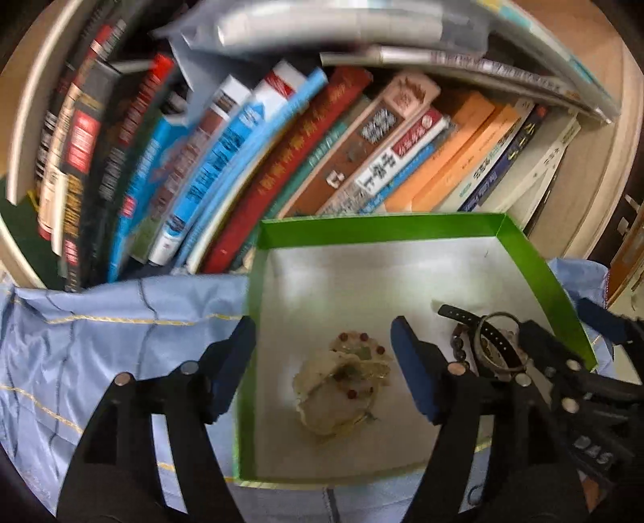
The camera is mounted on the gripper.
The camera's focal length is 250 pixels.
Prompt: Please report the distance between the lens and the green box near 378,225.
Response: ~22.6 cm

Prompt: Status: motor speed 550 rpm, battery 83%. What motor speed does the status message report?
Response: 550 rpm

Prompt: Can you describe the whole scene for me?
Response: An open green-rimmed box with a pale inside holds a beaded bracelet and some dark bands. It rests near blue fabric with visible stitching, and a row of books stands behind it in a rounded wooden holder. Black gripper fingers reach in from the bottom of the view.

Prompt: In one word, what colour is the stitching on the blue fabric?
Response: Yellow

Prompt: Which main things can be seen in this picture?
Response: A row of books, an open box with bracelets in it, blue denim-like fabric and black gripper fingers.

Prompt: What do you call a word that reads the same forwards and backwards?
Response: A palindrome

